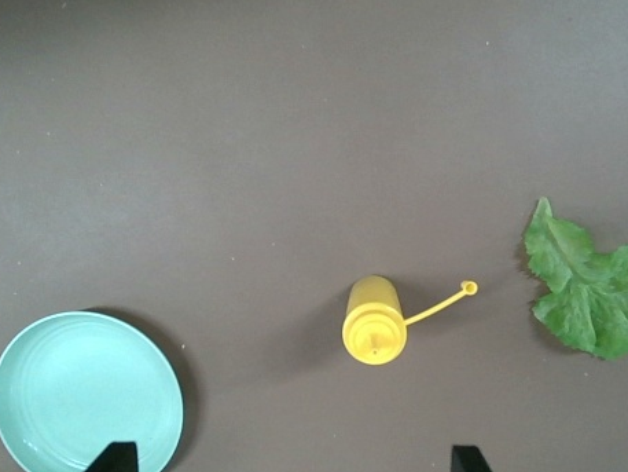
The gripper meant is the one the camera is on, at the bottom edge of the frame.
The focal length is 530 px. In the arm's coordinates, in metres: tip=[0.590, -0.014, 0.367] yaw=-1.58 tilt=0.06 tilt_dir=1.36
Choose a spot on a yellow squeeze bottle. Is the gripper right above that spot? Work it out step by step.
Yellow squeeze bottle: pixel (375, 326)
Where the gripper would land: (343, 285)
Error right in the picture ≈ 0.028 m
Error up in the picture ≈ -0.009 m
Picture right, in the arm's axes = (cos(yaw), sin(yaw)) = (cos(-1.58), sin(-1.58)) = (-0.009, -1.000)
Picture up, in the arm's axes = (-sin(yaw), cos(yaw)) = (1.000, -0.009)
Move = error right · picture right + error up · picture up = 0.028 · (-0.009, -1.000) + (-0.009) · (1.000, -0.009) = (-0.009, -0.028) m
Goal = tip + move = (0.590, -0.014) + (-0.009, -0.028) = (0.581, -0.042) m
Distance to move = √((-0.009)² + (-0.028)²) = 0.029 m
Lined up (within 0.02 m)? 0.029 ≥ 0.02, so no
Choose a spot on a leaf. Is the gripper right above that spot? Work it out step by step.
Leaf: pixel (603, 302)
Where the gripper would land: (343, 285)
Error right in the picture ≈ 0.251 m
Error up in the picture ≈ -0.017 m
Picture right, in the arm's axes = (cos(yaw), sin(yaw)) = (cos(-1.58), sin(-1.58)) = (-0.009, -1.000)
Picture up, in the arm's axes = (-sin(yaw), cos(yaw)) = (1.000, -0.009)
Move = error right · picture right + error up · picture up = 0.251 · (-0.009, -1.000) + (-0.017) · (1.000, -0.009) = (-0.019, -0.251) m
Goal = tip + move = (0.590, -0.014) + (-0.019, -0.251) = (0.571, -0.265) m
Distance to move = √((-0.019)² + (-0.251)²) = 0.252 m
Lined up (within 0.02 m)? 0.252 ≥ 0.02, so no
